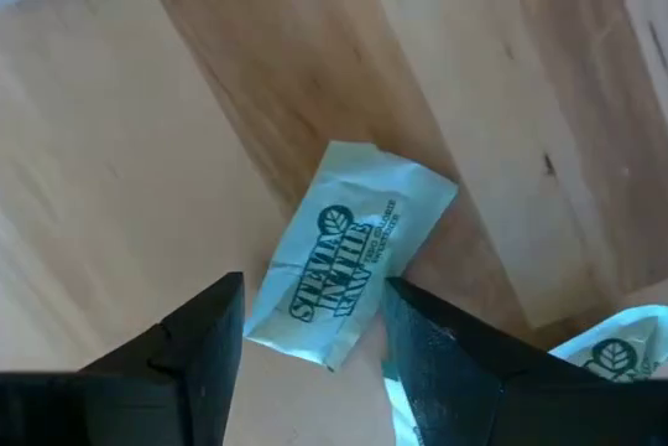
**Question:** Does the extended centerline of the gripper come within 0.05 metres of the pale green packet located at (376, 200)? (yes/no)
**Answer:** Yes

